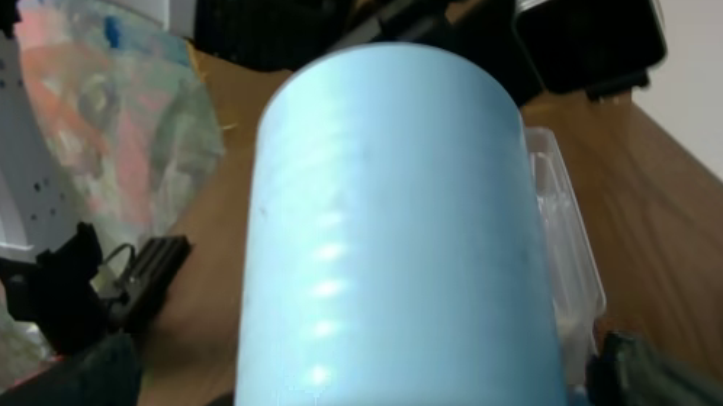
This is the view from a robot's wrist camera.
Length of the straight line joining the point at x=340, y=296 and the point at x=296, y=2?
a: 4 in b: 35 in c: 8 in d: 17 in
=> c
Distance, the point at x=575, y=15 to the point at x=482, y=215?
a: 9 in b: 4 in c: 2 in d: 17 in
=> b
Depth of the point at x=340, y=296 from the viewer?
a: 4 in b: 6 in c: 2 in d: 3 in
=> d
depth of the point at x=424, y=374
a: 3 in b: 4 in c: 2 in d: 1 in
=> a
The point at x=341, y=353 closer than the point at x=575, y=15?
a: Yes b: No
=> a
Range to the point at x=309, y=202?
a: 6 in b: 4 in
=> b
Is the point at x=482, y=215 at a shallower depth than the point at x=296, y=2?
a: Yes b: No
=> a
